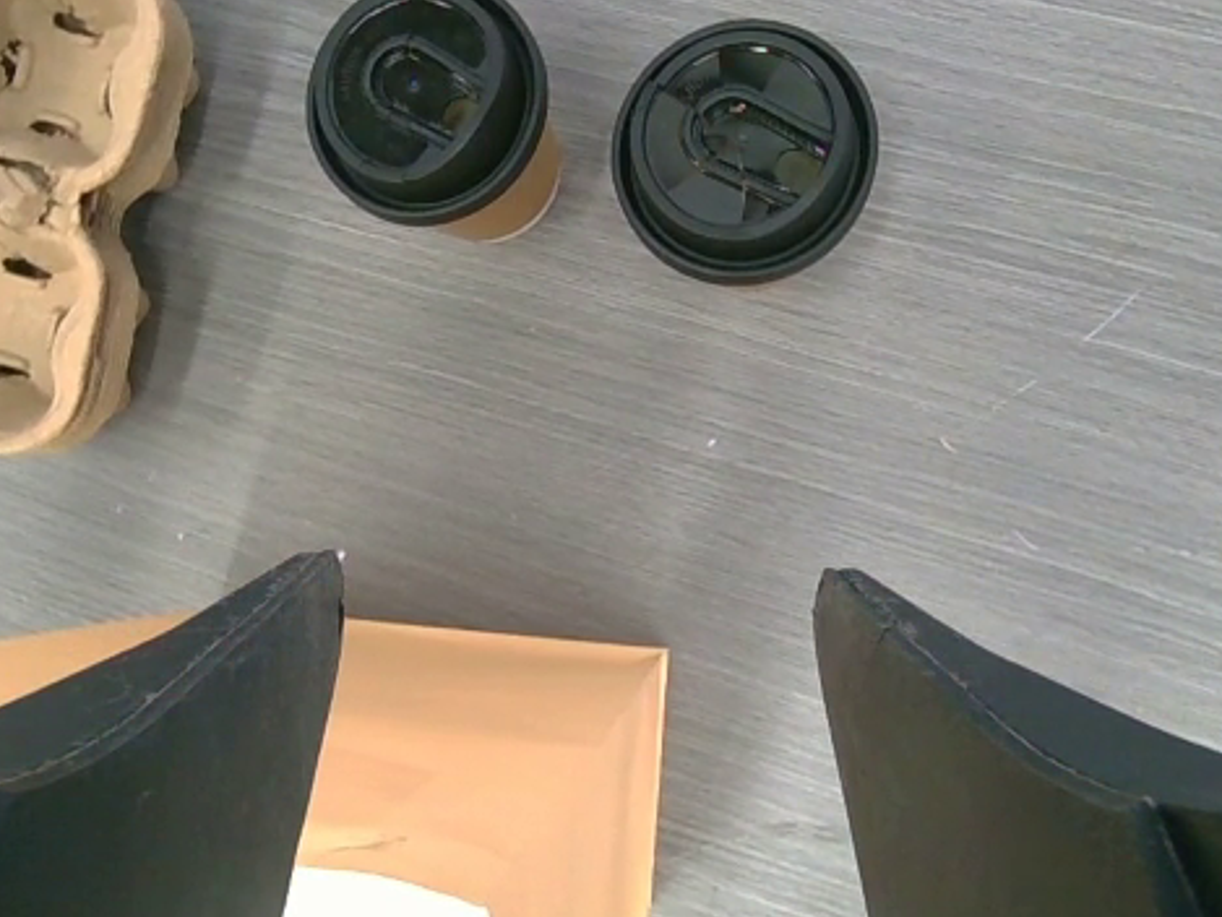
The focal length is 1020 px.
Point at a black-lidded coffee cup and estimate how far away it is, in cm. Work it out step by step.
Location: (428, 79)
Edges: (314, 76), (548, 126)
Apparent span = sqrt((548 - 314)**2 + (126 - 76)**2) = 239 px
True span ~ 8.5 cm
Distance from the camera = focal length * true span / apparent span = 1020 * 8.5 / 239 = 36.3 cm
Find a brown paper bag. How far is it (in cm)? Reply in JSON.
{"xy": [465, 816], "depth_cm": 19.8}
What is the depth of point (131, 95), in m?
0.408
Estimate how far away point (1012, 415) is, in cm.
41.1
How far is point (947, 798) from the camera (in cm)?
9.5
